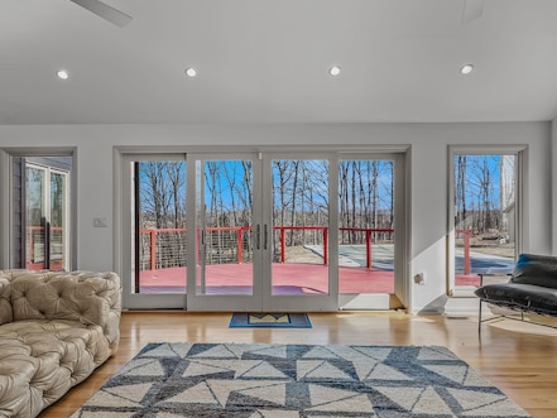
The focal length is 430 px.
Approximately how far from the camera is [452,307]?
5116 mm

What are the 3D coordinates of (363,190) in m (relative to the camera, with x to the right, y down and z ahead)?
(1.05, -0.24, 5.43)

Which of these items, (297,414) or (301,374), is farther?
(301,374)

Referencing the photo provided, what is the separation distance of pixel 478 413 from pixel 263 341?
1.91 metres

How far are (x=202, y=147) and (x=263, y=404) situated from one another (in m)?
3.25

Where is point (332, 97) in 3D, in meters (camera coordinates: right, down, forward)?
(0.59, -1.21, 4.73)

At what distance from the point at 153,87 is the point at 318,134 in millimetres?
1944

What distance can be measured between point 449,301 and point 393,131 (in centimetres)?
210

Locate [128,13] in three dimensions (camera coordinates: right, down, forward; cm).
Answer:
(-129, -167, 364)

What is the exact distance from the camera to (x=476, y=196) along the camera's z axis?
5.25m

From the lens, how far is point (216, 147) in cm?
510

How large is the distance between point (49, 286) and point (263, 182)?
264 cm

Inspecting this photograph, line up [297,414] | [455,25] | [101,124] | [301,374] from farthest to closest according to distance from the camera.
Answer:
[101,124] > [455,25] > [301,374] > [297,414]

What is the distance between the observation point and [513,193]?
17.2 ft

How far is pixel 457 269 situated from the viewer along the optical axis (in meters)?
5.27

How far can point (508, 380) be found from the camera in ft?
10.2

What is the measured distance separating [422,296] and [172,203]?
320cm

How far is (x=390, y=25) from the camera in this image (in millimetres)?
3854

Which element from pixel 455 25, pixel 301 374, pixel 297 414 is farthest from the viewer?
pixel 455 25

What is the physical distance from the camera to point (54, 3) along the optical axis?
11.6 ft

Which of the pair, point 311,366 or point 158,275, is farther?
point 158,275

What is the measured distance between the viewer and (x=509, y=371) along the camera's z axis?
3276 millimetres

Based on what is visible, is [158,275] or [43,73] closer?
[43,73]
